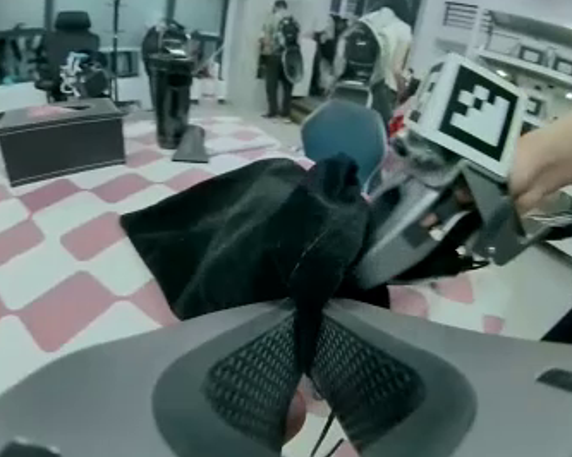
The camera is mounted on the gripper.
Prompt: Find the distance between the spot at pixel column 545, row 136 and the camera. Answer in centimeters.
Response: approximately 13.5 centimeters

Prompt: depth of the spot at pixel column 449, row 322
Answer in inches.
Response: approximately 10.4 inches

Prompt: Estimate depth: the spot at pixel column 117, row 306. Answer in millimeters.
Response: approximately 226 millimeters

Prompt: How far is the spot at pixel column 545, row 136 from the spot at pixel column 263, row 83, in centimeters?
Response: approximately 417.7 centimeters

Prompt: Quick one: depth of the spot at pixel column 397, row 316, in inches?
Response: approximately 3.6 inches

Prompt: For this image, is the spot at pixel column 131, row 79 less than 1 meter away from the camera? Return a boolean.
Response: false

